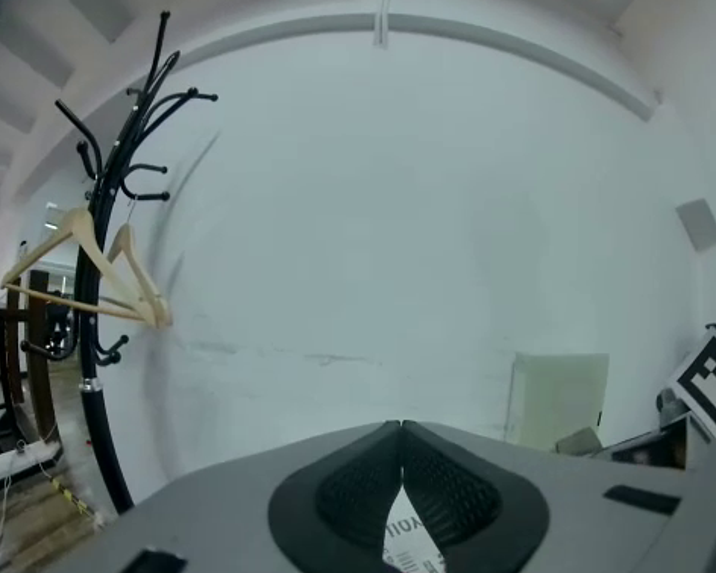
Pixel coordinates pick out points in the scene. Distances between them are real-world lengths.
Distance (the point at column 442, row 446, the point at column 384, row 143) - 0.612 m
depth at the point at column 214, row 356 - 0.503 m
the point at column 565, row 128 ↔ the point at column 272, row 440 distance - 1.201 m
closer one (the point at column 272, row 440, the point at column 442, row 446) - the point at column 442, row 446
the point at column 384, row 143 depth - 0.520 m
viewer distance to the point at column 225, row 182 - 0.563 m
depth of the point at column 430, row 491 - 0.069 m
